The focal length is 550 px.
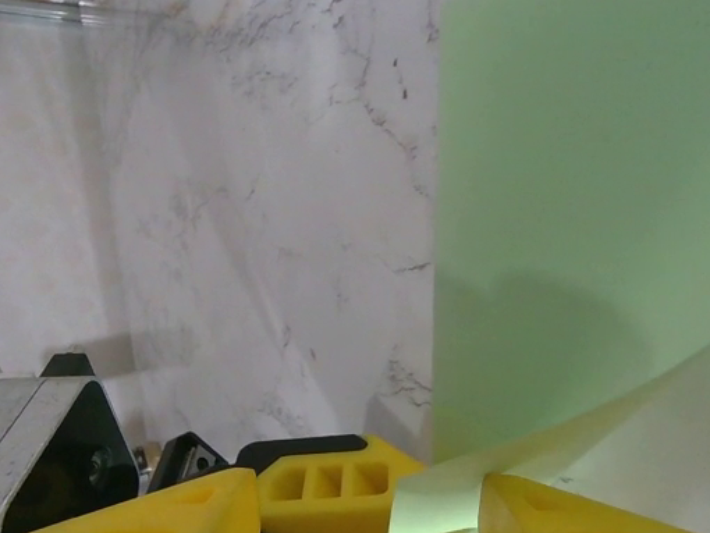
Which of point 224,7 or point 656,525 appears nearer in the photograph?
point 656,525

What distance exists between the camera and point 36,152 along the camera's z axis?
0.692 m

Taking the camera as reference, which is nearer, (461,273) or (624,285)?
(624,285)

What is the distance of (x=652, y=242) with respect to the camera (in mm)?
100

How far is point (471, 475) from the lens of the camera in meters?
0.097

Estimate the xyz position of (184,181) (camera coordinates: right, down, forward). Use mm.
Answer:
(-113, -56, 368)

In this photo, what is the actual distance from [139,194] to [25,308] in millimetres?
285

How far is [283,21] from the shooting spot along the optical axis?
21.7 centimetres

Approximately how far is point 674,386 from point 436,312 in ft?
0.224

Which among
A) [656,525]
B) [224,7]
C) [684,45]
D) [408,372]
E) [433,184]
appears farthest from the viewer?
[224,7]

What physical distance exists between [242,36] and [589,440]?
222mm

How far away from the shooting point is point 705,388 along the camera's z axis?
0.094 meters

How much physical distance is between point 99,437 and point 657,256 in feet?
0.432

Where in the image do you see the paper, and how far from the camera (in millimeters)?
(590, 227), 111 millimeters

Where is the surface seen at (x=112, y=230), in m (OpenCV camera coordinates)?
(-0.294, -0.043, 0.669)

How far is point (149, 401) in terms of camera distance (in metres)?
0.592

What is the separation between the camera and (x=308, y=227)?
0.720 feet

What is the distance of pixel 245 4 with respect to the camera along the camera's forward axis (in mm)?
247
